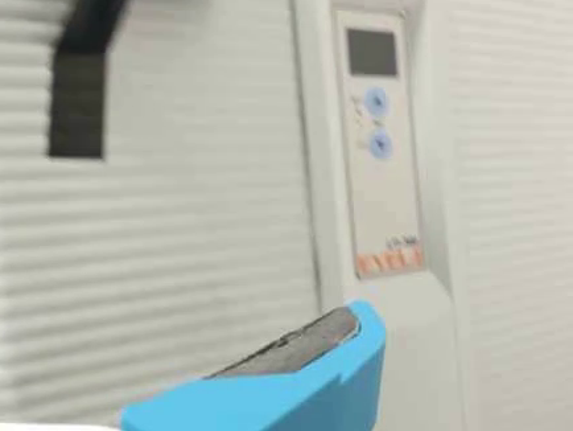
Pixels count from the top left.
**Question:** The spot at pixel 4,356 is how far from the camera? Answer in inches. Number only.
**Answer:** 6.9

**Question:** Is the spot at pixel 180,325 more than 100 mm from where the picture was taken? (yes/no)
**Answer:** yes

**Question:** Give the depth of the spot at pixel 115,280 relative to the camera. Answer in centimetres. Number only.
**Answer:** 19.0

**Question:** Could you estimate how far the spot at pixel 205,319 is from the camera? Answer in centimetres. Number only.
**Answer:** 20.3

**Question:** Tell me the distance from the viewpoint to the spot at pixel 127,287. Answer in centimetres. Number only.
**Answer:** 19.2

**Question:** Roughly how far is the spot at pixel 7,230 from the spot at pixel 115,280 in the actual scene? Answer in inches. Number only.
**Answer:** 1.4

